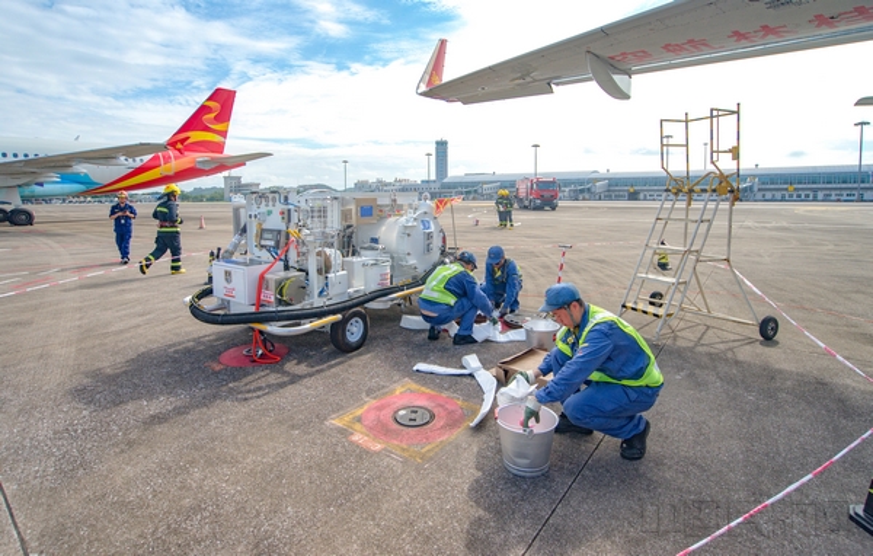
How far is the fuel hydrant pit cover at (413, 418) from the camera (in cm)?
437.5
